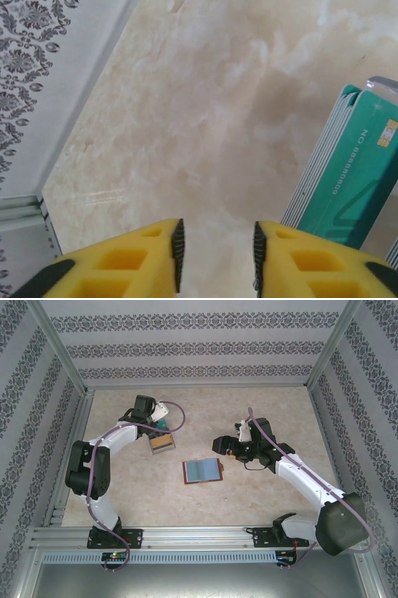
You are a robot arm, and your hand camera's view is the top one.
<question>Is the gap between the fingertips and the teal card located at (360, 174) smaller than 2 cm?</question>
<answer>no</answer>
